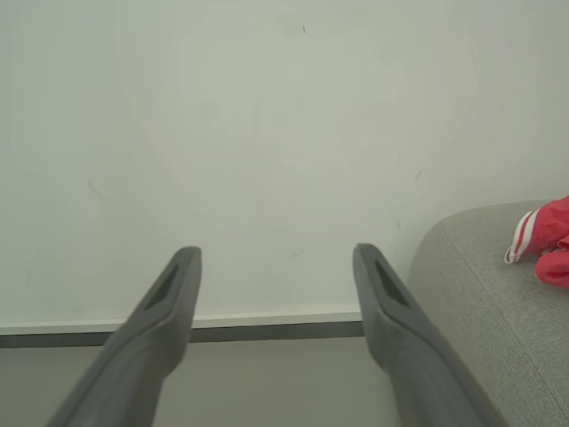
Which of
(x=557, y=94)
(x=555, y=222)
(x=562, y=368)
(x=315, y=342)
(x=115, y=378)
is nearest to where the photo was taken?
(x=115, y=378)

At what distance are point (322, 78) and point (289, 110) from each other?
6.8 centimetres

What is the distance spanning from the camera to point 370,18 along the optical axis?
1.848ft

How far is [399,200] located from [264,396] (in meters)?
0.416

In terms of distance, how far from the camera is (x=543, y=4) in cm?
53.6

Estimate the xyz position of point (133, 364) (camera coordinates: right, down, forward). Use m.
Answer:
(-0.030, 0.030, 0.075)

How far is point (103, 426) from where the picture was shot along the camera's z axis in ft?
0.202

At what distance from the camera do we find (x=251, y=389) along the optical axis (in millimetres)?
666

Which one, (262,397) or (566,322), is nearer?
(566,322)

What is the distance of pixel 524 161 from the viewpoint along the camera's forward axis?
61.6cm

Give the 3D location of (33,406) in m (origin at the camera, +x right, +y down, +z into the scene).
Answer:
(-0.466, 0.356, 0.677)

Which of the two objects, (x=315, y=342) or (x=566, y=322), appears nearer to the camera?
(x=566, y=322)

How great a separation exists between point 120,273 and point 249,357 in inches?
11.84

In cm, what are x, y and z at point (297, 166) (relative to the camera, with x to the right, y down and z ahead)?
(2.2, -7.7, 64.6)

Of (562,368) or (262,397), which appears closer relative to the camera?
(562,368)

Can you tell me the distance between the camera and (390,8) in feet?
1.825

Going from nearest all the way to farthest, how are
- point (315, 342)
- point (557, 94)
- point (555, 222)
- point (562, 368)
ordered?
point (562, 368)
point (555, 222)
point (557, 94)
point (315, 342)

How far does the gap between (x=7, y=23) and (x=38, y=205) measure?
0.293 meters

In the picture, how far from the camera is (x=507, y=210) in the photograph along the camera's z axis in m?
0.513

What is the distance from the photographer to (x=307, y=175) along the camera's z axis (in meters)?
0.650

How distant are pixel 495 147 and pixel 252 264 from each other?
455 mm

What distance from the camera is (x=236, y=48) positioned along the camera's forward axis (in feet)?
1.935

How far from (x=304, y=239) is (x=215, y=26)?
0.362 metres
